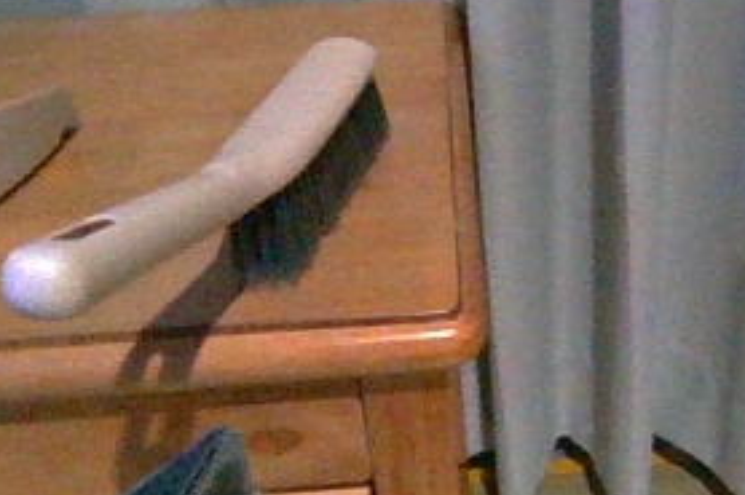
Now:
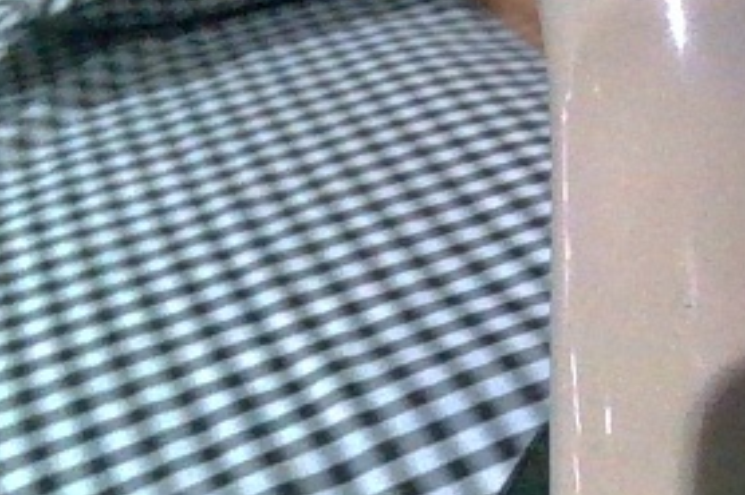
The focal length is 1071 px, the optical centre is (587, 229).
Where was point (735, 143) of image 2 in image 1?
moved
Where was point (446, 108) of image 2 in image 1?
hidden
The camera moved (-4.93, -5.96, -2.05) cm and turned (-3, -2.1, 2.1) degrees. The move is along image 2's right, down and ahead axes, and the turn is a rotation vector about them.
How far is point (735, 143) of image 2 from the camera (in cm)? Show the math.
Match in image 1: it moved, so can't triangulate
Depth: about 8.3 cm
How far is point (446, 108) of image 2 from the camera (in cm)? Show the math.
Match in image 1: hidden, so can't triangulate
Depth: about 67.8 cm
